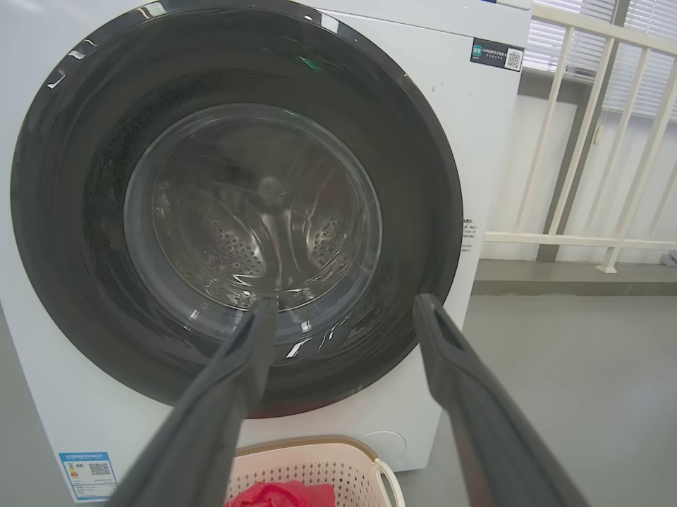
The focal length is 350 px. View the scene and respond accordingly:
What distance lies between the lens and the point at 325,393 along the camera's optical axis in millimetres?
470

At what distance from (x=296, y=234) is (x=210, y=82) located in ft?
0.672

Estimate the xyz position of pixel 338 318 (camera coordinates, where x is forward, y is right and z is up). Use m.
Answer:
(0.490, 0.000, -0.094)

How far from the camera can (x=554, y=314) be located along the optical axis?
4.397 ft

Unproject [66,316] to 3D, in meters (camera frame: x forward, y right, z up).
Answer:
(0.397, -0.312, -0.073)

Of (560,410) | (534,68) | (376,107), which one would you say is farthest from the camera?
(534,68)

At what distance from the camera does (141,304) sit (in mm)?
440

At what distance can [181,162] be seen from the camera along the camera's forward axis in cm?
41.4

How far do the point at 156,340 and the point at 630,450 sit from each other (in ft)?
3.423

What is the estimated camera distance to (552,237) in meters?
1.410

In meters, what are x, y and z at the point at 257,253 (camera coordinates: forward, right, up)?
(0.478, -0.110, 0.000)

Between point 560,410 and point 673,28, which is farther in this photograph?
point 673,28

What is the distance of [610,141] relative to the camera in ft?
4.543

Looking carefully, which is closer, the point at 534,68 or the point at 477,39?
the point at 477,39

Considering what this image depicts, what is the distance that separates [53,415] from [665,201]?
218.9 centimetres

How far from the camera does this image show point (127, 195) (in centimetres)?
40.5

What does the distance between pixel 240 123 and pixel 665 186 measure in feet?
6.365

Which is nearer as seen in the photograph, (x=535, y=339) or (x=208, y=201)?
(x=208, y=201)

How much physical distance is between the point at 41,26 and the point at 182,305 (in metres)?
0.322

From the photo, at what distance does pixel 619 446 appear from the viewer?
29.23 inches

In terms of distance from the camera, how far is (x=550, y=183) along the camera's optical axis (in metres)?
1.398

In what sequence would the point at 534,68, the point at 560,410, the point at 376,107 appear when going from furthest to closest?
the point at 534,68 → the point at 560,410 → the point at 376,107

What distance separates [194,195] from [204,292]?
0.137m
